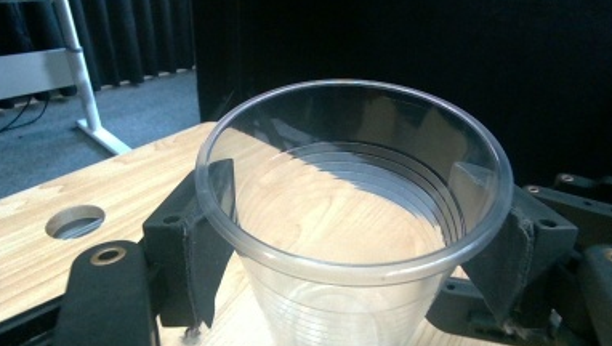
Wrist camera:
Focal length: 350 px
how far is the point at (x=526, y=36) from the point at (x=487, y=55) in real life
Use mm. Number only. 101
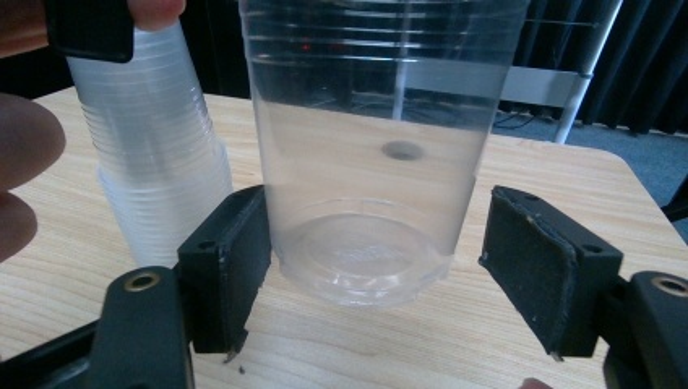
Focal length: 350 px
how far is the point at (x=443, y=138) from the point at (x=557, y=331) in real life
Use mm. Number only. 47
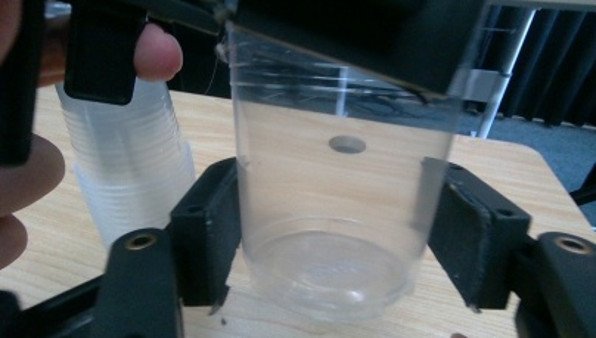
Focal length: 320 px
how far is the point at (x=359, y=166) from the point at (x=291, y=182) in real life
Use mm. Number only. 18
